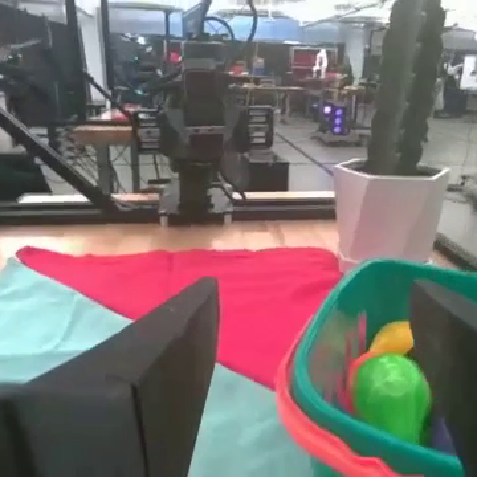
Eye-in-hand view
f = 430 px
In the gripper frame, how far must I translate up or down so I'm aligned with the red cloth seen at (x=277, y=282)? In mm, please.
Down by 185 mm.
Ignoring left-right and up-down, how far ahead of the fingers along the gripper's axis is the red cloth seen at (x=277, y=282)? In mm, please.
383 mm.
